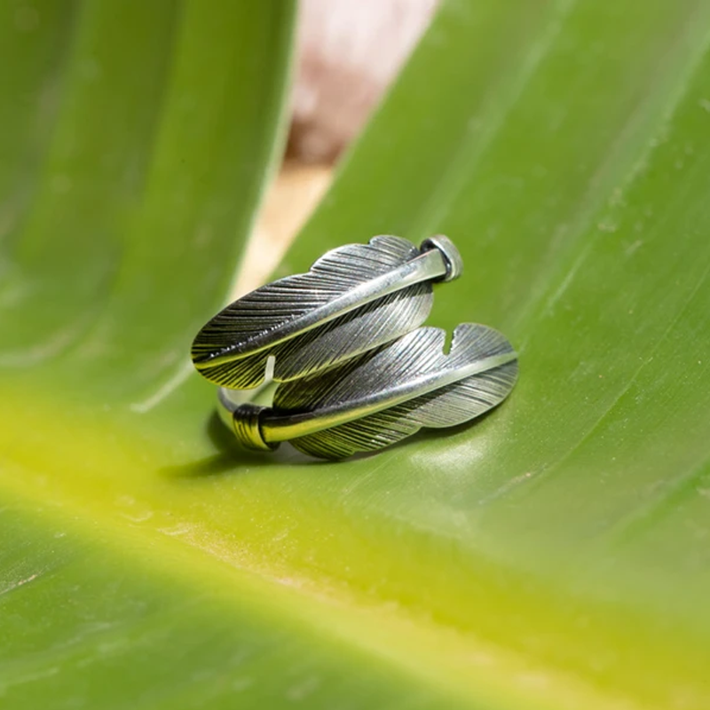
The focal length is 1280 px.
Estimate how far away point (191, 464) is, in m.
0.10
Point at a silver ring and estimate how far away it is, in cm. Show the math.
Position in the image: (352, 353)
Edge pixels: (198, 369), (504, 337)
Apparent size = sqrt((504 - 198)**2 + (369 - 337)**2) = 308 px
Real size ~ 2.2 cm
Distance = focal length * real size / apparent size = 1280 * 2.2 / 308 = 9.1 cm
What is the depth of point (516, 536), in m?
0.08
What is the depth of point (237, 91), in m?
0.12
